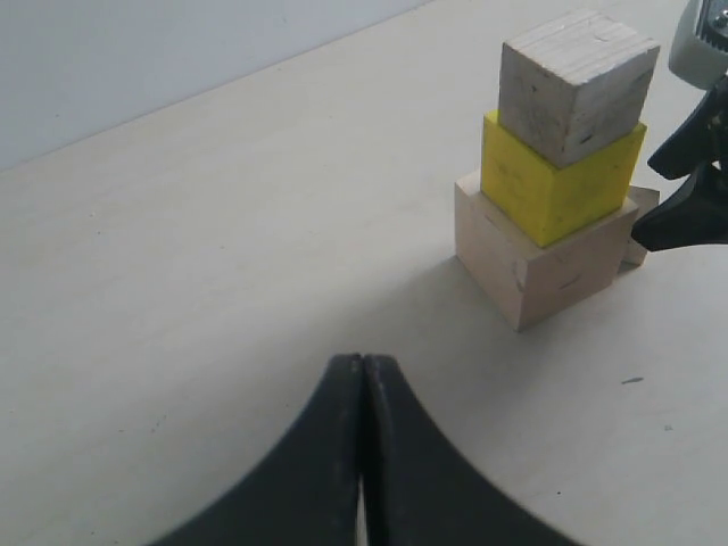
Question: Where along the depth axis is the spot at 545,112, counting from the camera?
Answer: 26.6 cm.

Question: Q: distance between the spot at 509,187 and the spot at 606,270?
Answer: 10.7 cm.

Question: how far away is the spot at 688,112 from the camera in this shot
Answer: 49.2 cm.

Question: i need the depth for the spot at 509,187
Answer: 32.4 cm.

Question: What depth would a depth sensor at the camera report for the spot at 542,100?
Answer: 26.5 cm.

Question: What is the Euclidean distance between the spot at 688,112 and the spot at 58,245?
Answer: 56.2 cm.

